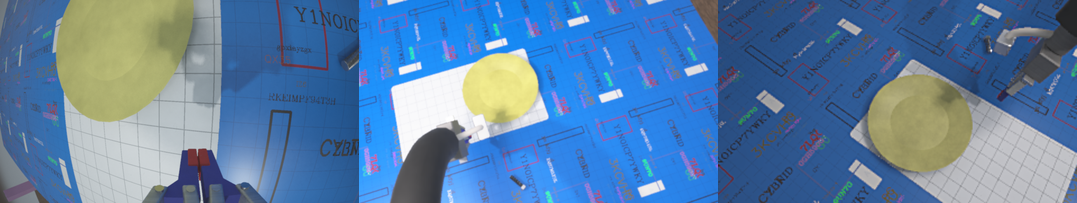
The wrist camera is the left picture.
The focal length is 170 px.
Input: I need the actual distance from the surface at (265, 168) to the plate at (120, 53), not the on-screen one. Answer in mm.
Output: 209
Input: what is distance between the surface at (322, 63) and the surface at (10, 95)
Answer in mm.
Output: 892
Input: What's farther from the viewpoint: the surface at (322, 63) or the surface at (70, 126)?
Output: surface at (70, 126)
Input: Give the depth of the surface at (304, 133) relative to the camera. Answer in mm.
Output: 130
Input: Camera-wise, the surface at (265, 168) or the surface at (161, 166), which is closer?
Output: surface at (265, 168)
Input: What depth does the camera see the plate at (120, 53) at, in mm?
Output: 187
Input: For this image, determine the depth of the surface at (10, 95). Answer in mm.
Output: 427
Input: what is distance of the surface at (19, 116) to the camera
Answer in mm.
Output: 379
